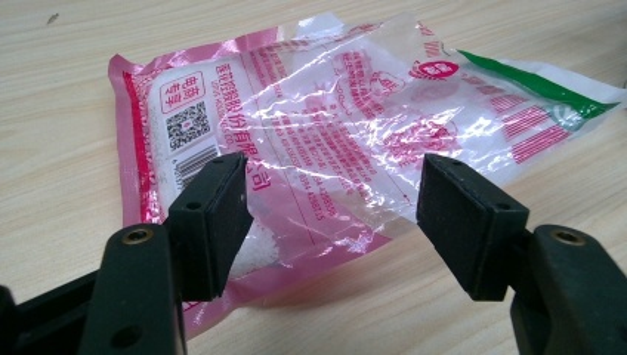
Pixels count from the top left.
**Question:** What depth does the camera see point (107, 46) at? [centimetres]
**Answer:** 22.8

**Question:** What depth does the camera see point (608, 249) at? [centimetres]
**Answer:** 14.6

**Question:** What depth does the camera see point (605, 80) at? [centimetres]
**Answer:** 21.5

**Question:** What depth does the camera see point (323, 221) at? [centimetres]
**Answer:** 12.8

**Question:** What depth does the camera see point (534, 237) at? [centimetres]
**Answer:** 6.9

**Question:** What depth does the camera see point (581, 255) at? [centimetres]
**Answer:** 6.3

